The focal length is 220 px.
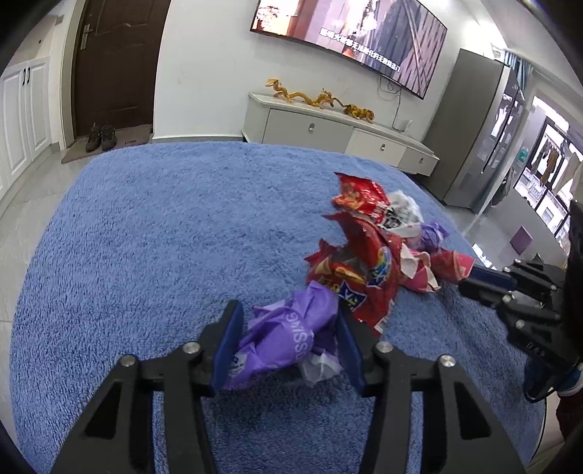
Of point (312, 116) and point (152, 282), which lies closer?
point (152, 282)

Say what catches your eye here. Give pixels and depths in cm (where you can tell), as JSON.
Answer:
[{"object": "white TV cabinet", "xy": [346, 134], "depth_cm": 128.8}, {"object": "crumpled purple wrapper", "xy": [287, 335], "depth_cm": 8.7}, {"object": "dark door", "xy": [112, 65]}, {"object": "blue carpet", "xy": [164, 237], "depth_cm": 15.8}]

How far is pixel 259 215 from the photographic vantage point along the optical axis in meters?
0.206

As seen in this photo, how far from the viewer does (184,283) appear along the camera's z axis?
136 mm

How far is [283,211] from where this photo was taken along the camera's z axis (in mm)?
218

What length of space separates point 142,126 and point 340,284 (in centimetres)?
208.6

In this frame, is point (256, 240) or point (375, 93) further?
point (375, 93)

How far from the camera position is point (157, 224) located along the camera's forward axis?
165 mm

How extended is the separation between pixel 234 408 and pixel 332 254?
9.9 cm

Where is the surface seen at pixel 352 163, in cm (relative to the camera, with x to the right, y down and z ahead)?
(11.3, -14.4, 36.3)

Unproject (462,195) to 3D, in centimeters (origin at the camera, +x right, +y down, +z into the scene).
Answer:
(187.6, -54.5, 182.6)

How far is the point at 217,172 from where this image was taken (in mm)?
241

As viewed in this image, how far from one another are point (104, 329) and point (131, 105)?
2066 mm

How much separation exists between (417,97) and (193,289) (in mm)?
2294

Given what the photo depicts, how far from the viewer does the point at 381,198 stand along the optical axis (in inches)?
7.90

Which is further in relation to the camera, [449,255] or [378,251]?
[449,255]

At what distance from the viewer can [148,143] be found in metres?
1.223

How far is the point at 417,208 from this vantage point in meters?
0.230
